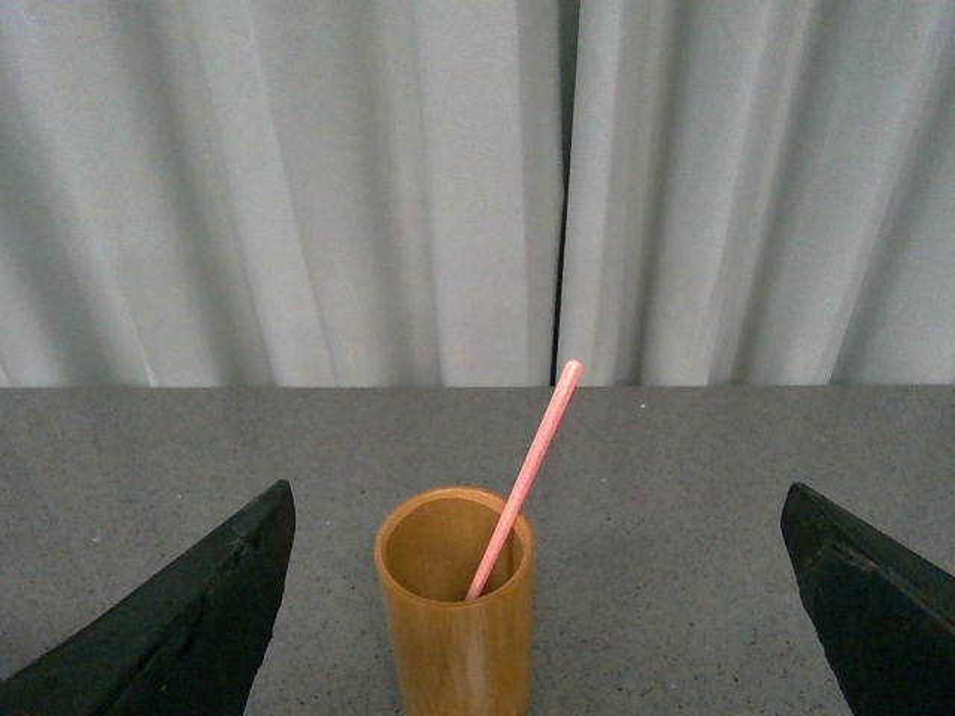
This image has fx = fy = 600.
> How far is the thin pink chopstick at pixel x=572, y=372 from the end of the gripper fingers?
19.3 cm
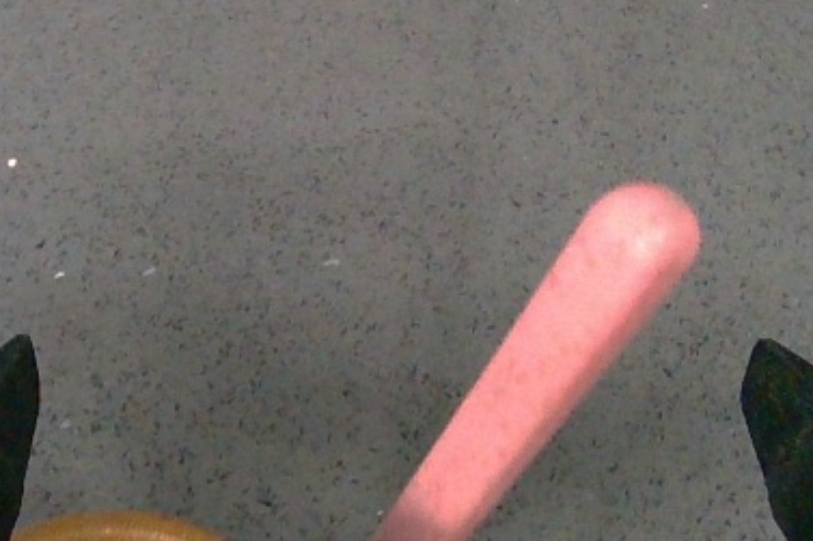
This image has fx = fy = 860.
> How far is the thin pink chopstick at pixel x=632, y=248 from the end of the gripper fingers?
5.0 cm
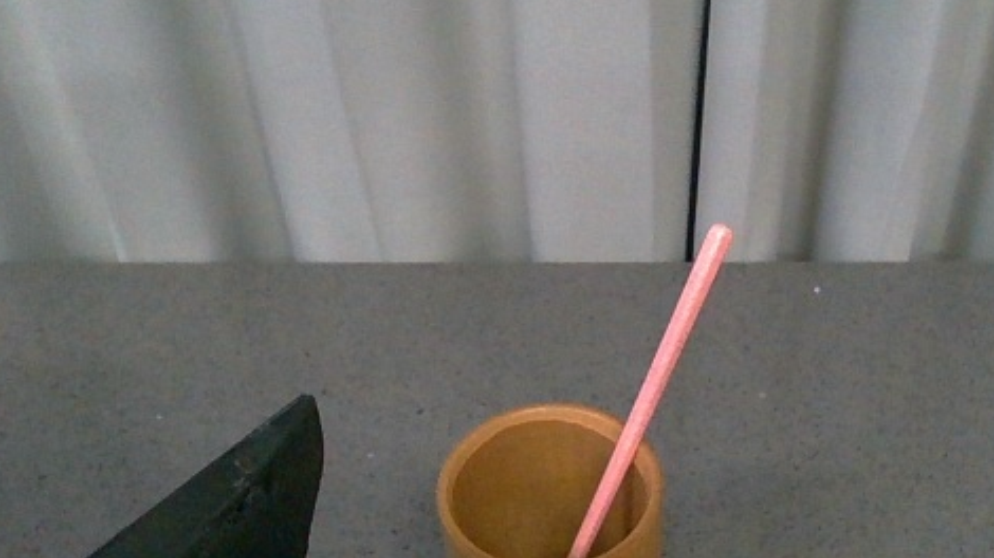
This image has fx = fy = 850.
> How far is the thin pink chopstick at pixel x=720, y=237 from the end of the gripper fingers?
19.3 cm
